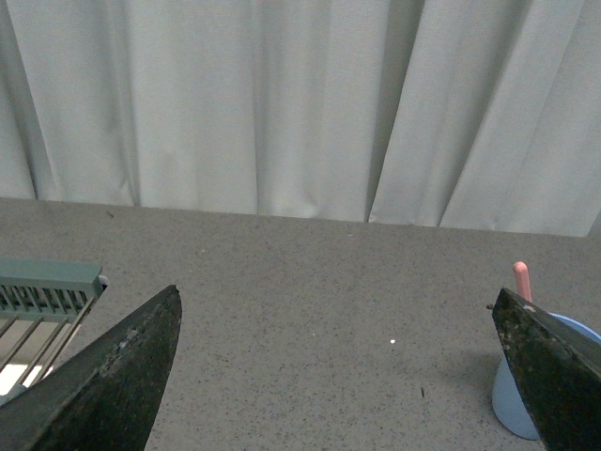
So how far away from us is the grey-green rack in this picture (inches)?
18.6

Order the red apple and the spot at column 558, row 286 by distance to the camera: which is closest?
No red apple in view

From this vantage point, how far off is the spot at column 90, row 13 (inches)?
20.3

